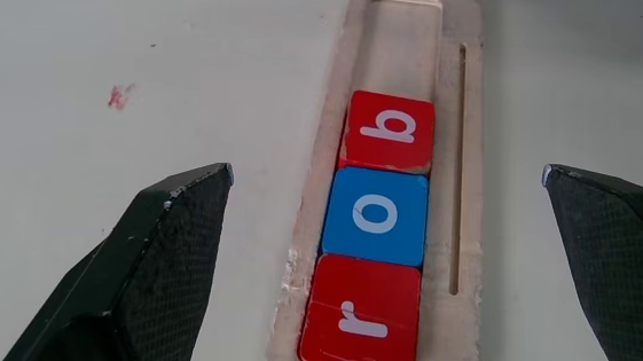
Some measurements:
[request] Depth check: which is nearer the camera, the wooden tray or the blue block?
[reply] blue block
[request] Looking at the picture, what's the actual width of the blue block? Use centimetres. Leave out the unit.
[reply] 3.0
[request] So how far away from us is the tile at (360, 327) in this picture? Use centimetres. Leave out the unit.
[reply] 12.2
